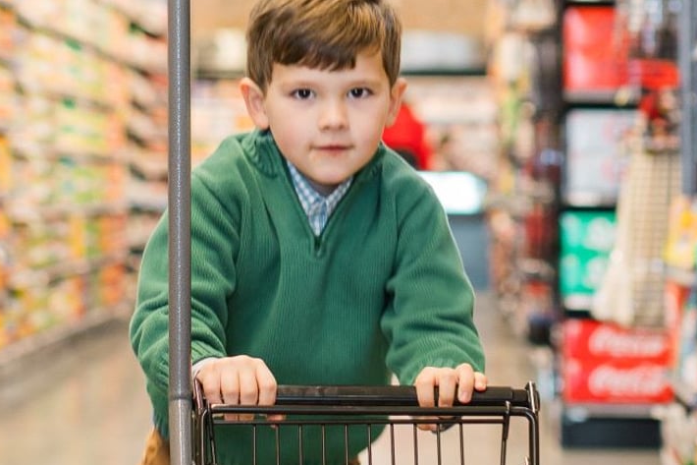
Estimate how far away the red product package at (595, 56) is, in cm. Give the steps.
Edges: (595, 5), (595, 96)
True span ≈ 39.0 cm
Span in pixels = 96 - 5 = 91 px
Focal length ≈ 1640 px
Depth = focal length * true span / span in pixels = 1640 * 39.0 / 91 = 702.9 cm
